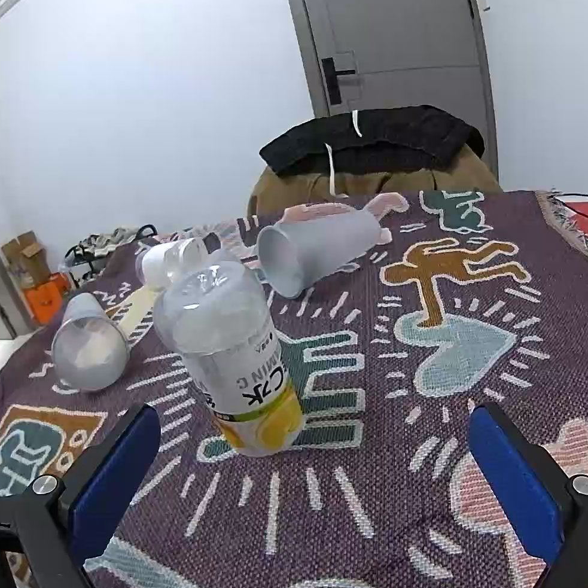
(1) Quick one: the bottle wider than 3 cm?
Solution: yes
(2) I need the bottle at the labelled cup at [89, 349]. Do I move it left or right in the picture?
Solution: left
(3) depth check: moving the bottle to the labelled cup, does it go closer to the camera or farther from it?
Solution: farther
